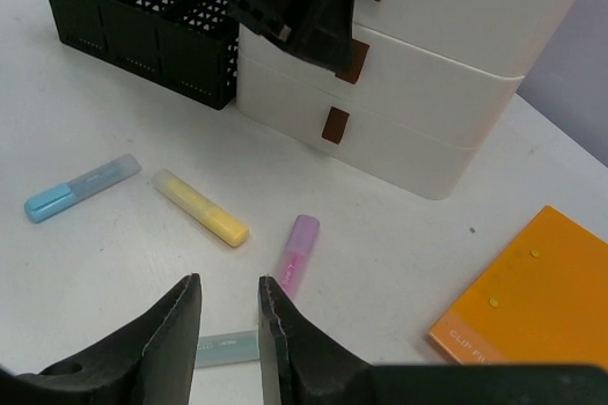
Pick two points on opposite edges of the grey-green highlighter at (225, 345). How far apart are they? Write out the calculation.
True size ≈ 2.4 cm
Opposite edges: (225, 334), (227, 364)
Size in pixels = √((227 − 225)² + (364 − 334)²) = 30 px
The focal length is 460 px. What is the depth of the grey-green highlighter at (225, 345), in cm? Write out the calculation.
Distance from the camera = focal length × true size / size in pixels = 460 × 2.4 / 30 = 36.8 cm
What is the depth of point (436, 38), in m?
0.369
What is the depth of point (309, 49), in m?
0.333
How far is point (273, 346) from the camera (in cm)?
9.1
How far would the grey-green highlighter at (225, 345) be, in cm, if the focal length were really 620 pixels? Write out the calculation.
Distance from the camera = focal length × true size / size in pixels = 620 × 2.4 / 30 = 49.6 cm
